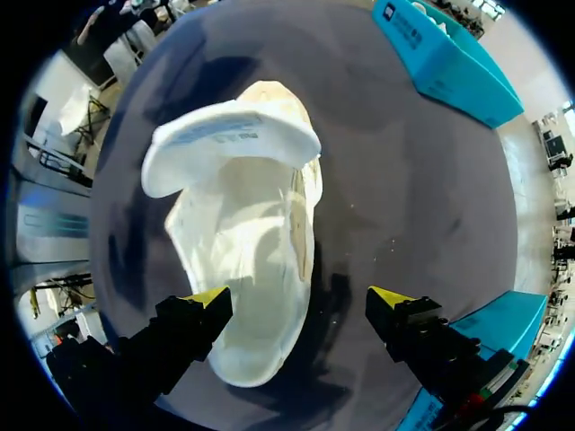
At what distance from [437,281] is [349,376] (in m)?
0.186

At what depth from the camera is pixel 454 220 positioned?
219 millimetres

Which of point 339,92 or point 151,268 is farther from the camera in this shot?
point 339,92

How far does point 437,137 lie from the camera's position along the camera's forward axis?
0.231 m

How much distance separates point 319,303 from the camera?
0.660ft

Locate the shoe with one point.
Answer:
(243,215)

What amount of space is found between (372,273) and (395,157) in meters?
0.154

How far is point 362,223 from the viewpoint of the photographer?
21.2 cm

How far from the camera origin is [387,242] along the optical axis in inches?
8.30

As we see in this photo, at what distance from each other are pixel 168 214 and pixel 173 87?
0.783 feet

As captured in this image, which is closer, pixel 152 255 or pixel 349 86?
pixel 152 255

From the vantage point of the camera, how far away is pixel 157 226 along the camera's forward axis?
0.651 feet

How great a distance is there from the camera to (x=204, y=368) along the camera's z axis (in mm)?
182

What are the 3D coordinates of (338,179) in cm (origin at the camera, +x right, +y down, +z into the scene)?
(4.5, -4.8, 21.5)

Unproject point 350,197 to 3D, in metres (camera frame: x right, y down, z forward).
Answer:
(0.059, -0.027, 0.213)

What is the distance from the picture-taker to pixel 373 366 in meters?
0.195

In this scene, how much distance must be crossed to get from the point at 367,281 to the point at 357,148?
0.164 metres
